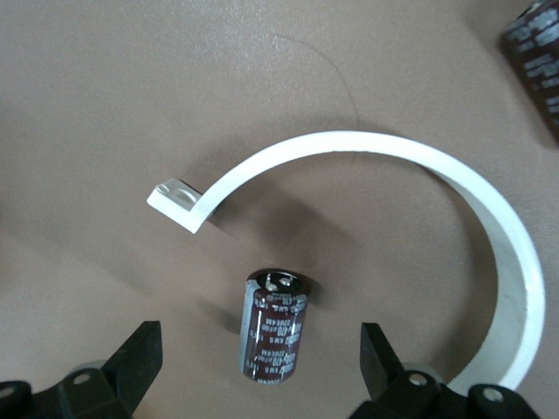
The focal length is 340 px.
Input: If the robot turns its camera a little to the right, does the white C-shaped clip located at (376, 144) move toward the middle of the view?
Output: yes
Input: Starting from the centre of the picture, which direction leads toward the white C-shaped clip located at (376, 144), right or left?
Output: right
